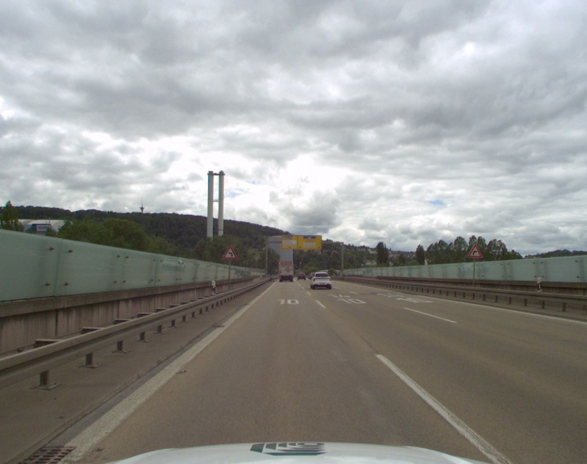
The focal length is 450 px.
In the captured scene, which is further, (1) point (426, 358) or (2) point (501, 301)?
(2) point (501, 301)

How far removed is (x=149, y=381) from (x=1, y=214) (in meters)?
78.7

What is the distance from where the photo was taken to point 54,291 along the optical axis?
308 inches

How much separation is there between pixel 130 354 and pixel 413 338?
20.7 feet

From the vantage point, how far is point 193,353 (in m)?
8.63

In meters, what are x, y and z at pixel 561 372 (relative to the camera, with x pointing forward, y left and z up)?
(6.81, -4.05, -2.12)

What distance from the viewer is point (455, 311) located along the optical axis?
1747cm

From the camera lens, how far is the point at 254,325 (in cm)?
1358

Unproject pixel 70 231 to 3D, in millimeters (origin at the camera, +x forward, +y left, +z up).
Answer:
(71340, 35767, -58)

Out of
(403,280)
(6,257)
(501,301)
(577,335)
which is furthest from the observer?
(403,280)

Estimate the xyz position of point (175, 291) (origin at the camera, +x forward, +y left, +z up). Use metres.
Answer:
(16.19, 4.32, -2.16)

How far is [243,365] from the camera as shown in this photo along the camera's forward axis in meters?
7.44

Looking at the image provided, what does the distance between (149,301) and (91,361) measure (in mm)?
6280

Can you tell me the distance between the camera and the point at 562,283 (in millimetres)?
18261

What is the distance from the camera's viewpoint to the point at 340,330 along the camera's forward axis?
39.1ft

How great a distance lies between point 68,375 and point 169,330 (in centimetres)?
522

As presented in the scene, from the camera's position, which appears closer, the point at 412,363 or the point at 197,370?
the point at 197,370

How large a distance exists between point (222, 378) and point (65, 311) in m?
3.67

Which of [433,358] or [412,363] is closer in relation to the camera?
[412,363]

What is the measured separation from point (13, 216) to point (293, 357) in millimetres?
78414

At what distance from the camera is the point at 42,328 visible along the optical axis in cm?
728

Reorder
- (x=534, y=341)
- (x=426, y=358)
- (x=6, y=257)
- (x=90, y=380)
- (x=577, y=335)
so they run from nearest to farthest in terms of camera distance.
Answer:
(x=90, y=380) < (x=6, y=257) < (x=426, y=358) < (x=534, y=341) < (x=577, y=335)

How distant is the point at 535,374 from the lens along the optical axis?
262 inches
